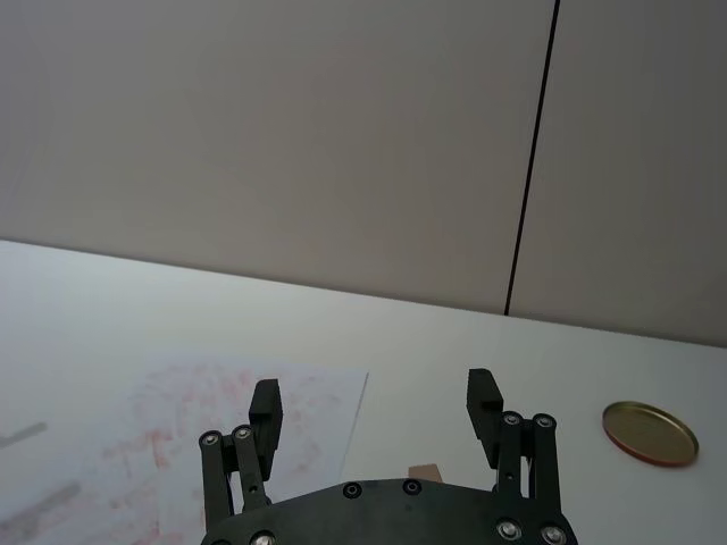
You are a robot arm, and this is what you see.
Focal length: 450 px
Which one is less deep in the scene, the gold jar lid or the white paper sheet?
The white paper sheet
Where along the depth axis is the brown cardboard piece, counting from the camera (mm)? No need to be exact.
About 319mm
